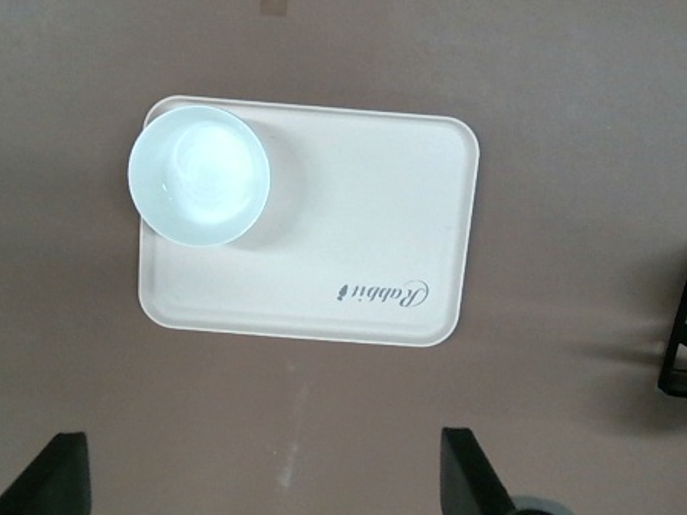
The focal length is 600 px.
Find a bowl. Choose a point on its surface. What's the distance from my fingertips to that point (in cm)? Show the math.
Where the fingertips would meet: pixel (268, 441), depth ≈ 16.4 cm
Bowl: pixel (200, 177), depth ≈ 54.1 cm
Forward = object depth - fingertip depth = 54.1 - 16.4 = 37.7 cm
Right of the fingertips ≈ -8.5 cm
Down from the fingertips ≈ -9.8 cm
Distance = sqrt(forward^2 + right^2 + down^2) = sqrt(37.7^2 + (-8.5)^2 + (-9.8)^2) = 39.9 cm
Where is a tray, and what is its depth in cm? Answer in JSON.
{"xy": [408, 241], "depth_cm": 56.4}
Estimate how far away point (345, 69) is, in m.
0.538
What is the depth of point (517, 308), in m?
0.578
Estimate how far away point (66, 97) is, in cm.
54.4
